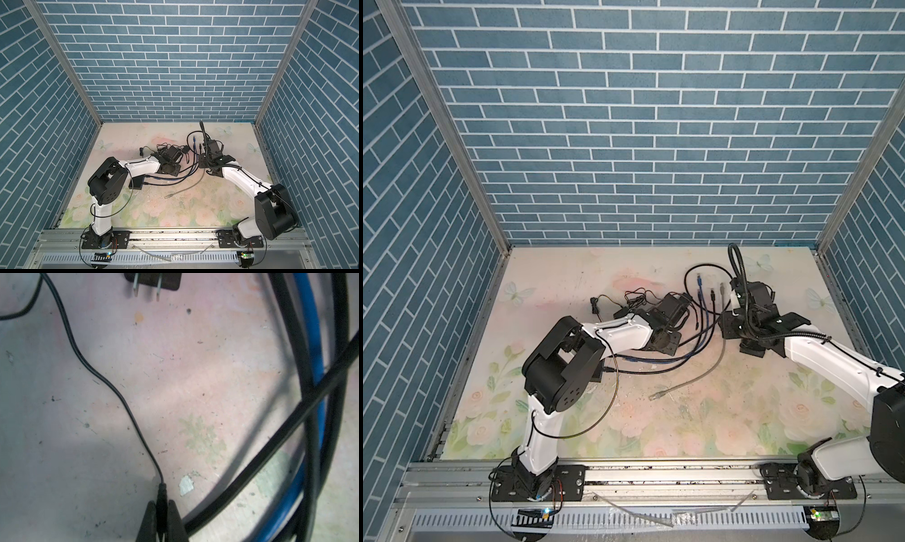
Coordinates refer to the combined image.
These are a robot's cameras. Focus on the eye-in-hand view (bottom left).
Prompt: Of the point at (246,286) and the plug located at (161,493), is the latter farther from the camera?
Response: no

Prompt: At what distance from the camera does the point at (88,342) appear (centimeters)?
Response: 9.3 centimeters

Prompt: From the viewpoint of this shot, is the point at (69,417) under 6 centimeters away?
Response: no

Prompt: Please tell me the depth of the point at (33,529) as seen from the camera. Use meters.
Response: 0.080 meters

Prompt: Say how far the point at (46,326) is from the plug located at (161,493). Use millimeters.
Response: 123 millimeters

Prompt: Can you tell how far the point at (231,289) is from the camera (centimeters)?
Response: 11.0 centimeters

